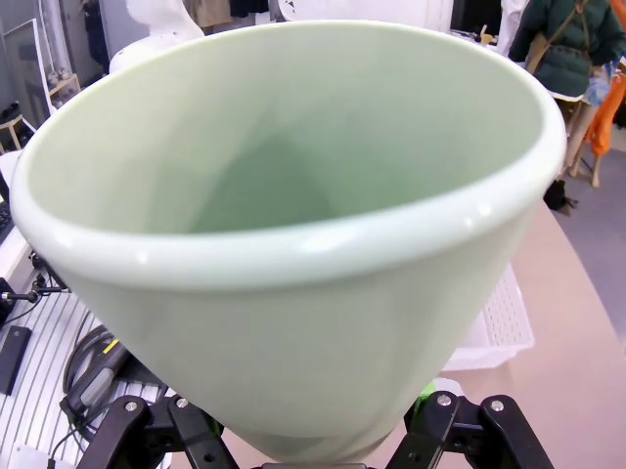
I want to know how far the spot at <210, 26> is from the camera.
3095 mm.

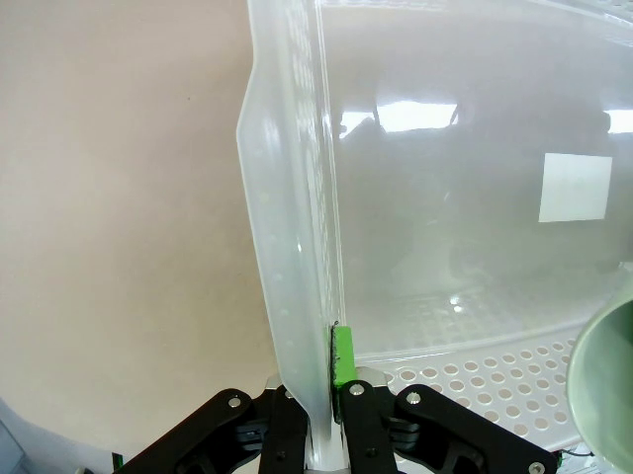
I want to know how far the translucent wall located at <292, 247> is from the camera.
87 mm.

